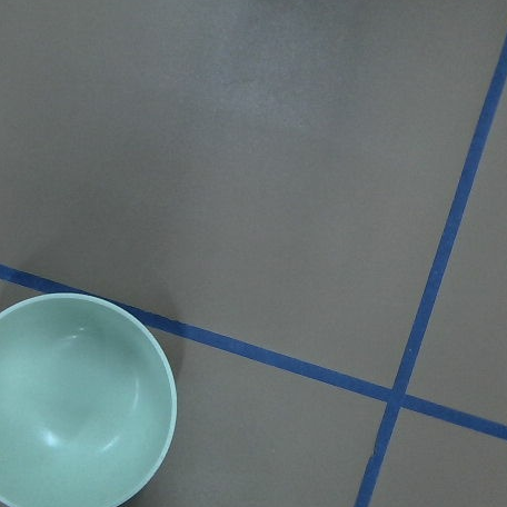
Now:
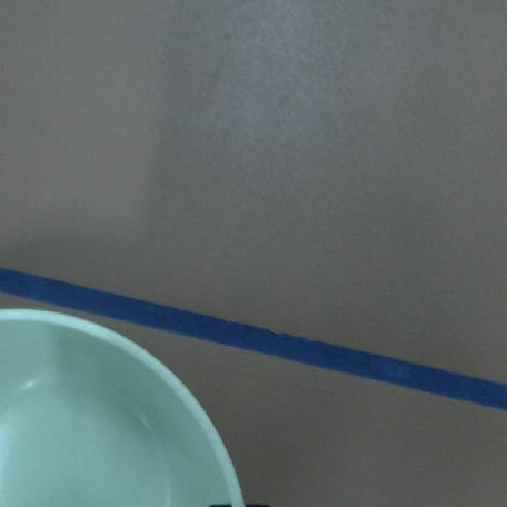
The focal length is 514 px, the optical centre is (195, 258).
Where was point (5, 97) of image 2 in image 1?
[27, 173]
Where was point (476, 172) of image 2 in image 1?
[289, 242]
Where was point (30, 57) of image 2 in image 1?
[43, 150]
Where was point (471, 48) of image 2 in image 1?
[297, 169]
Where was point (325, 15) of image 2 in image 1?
[216, 142]
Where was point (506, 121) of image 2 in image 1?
[310, 214]
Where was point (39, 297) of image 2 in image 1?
[40, 290]
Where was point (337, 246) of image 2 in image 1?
[208, 276]
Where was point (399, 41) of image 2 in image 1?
[257, 162]
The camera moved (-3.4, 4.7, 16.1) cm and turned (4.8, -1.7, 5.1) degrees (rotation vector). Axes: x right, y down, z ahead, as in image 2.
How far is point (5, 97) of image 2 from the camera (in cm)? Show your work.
In image 1: (27, 173)
Lens distortion: small
Corrected for the turn = (27, 173) rotated by (-4.8, 1.7, -5.1) degrees = (40, 232)
Parallax in y = 232 − 97 = 135 px
Pixels from centre = 232 − 258 = -26 px
Depth = (focal length × move down − pixels from centre × move ahead) / parallax = (514 × 4.7 − (-26) × 16.1) / 135 = (2415.8 − (-418.6)) / 135 = 2834.4 / 135 = 21.0 cm
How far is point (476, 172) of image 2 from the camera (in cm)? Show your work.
In image 1: (289, 242)
Lens distortion: small
Corrected for the turn = (289, 242) rotated by (-4.8, 1.7, -5.1) degrees = (305, 276)
Parallax in x = 305 − 476 = -171 px
Pixels from centre = 305 − 195 = 110 px
Depth = (focal length × move right − pixels from centre × move ahead) / parallax = (514 × (-3.4) − 110 × 16.1) / (-171) = (-1747.6 − 1771) / (-171) = -3518.6 / (-171) = 20.6 cm
